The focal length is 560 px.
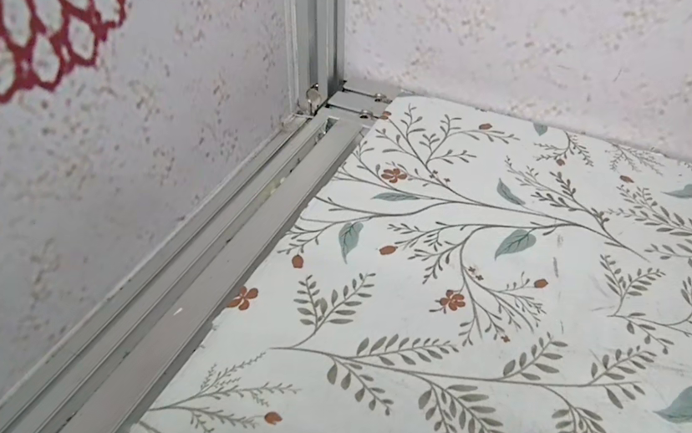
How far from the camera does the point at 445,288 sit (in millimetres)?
291

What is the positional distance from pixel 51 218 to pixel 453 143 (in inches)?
9.78

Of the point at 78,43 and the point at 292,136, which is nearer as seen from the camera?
the point at 78,43

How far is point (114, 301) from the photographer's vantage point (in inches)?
12.75

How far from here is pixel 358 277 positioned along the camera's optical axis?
0.301m

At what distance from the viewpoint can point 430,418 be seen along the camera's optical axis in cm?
23.3

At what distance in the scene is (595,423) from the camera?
22.8 centimetres

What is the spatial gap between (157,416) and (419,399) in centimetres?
11.2

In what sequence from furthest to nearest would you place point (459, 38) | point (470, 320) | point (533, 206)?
point (459, 38) > point (533, 206) > point (470, 320)

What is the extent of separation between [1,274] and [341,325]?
155 millimetres

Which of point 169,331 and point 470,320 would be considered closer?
point 470,320

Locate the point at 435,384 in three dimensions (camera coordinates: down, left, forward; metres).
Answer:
(0.071, -0.041, 0.246)

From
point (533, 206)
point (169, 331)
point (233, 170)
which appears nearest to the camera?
point (169, 331)

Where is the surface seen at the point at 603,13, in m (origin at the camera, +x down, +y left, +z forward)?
(-0.134, -0.184, 0.391)

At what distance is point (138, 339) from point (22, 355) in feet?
0.174

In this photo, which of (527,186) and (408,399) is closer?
(408,399)

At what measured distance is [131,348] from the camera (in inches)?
11.72

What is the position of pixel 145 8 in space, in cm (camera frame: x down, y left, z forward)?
(-9.8, 10.1, 30.3)

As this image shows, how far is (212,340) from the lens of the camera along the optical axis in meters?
0.272

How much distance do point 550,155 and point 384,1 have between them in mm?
181

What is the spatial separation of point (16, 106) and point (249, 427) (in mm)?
162

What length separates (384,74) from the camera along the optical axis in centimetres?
49.2

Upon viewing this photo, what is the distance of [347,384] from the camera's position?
0.812ft
